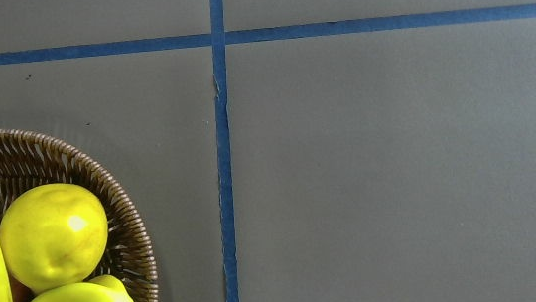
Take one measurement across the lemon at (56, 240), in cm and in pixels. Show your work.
Real size ≈ 7.0 cm
Endpoints: (39, 185), (69, 282)
Size in pixels = √((69 − 39)² + (282 − 185)²) = 102 px
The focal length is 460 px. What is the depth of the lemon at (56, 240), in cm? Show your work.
Distance = focal length × real size ÷ size in pixels = 460 × 7.0 ÷ 102 = 31.6 cm
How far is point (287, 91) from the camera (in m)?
0.355
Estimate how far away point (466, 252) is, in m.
0.337
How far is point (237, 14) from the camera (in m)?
0.362
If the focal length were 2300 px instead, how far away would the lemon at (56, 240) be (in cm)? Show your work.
Distance = focal length × real size ÷ size in pixels = 2300 × 7.0 ÷ 102 = 157.8 cm
